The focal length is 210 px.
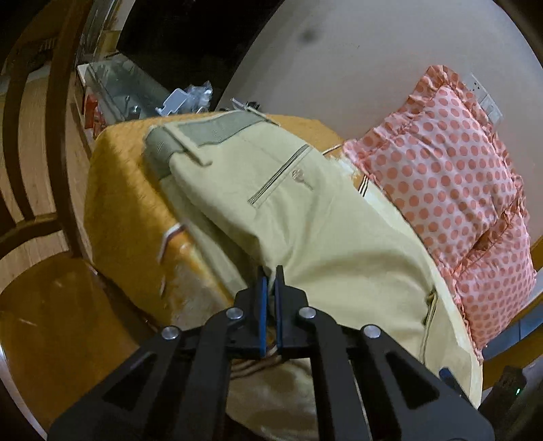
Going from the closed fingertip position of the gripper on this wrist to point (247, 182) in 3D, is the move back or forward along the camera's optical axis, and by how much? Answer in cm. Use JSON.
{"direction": "forward", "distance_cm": 2.8}

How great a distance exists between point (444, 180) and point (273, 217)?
0.509m

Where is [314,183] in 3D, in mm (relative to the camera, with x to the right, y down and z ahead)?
(43, -38, 198)

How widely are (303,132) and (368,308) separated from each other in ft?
1.158

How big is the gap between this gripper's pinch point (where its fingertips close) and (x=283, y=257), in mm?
15

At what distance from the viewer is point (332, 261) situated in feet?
0.519

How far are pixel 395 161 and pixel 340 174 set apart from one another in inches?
12.40

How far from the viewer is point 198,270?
0.120 metres

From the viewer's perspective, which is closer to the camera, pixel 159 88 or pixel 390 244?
pixel 390 244

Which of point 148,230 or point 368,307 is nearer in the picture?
point 148,230

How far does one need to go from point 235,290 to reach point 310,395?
0.319 feet

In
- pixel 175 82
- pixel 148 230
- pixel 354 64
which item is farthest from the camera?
pixel 175 82

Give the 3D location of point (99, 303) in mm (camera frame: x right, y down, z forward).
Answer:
(-333, 159, 279)

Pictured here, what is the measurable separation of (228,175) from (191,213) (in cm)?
4.2

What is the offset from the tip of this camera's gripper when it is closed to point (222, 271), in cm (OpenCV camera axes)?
(-2.9, -0.5, -1.0)

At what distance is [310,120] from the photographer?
0.506 metres

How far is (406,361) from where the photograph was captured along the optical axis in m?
0.046

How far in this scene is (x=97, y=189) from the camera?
0.566 feet

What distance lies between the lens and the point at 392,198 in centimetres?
46.3

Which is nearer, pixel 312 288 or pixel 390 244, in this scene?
pixel 312 288

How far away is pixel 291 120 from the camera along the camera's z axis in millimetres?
410

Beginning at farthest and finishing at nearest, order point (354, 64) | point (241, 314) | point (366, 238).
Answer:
point (354, 64) → point (366, 238) → point (241, 314)

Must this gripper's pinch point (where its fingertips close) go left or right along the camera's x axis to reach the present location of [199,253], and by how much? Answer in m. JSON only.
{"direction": "left", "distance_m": 0.045}

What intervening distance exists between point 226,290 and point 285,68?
2.470 feet

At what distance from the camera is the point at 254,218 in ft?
0.445

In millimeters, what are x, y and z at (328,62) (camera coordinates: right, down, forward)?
(188, -521, 515)

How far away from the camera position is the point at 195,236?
12.6cm
